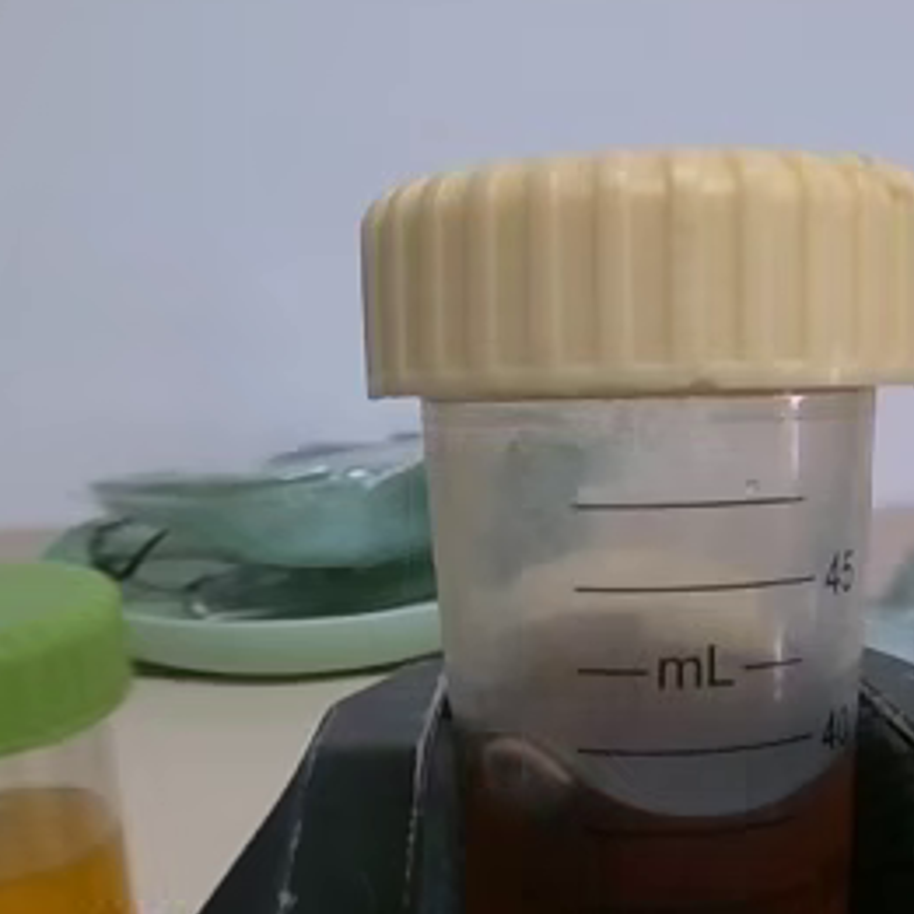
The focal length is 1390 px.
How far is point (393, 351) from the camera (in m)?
0.08
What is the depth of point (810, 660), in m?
0.08
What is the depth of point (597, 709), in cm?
7.7
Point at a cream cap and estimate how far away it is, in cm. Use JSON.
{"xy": [705, 267], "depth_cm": 7.0}
